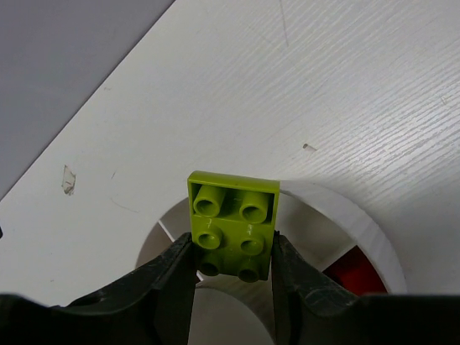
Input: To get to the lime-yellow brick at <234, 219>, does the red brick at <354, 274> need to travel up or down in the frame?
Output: up
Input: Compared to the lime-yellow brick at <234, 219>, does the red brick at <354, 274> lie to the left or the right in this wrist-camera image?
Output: right
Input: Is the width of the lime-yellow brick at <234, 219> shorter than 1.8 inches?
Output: yes
